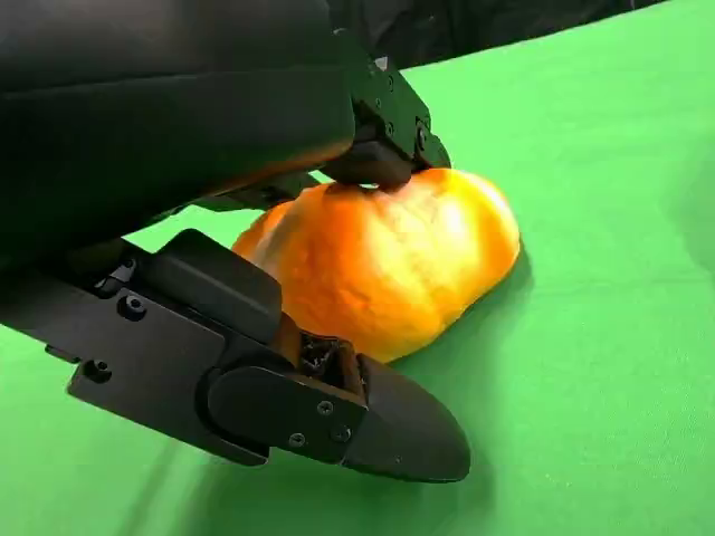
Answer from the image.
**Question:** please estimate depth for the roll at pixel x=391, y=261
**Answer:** 12.9 centimeters.

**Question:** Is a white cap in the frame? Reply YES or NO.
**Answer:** NO.

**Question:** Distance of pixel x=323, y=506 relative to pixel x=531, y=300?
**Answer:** 9.2 centimeters.

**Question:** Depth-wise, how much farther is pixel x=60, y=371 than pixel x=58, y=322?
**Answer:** 14.2 centimeters.

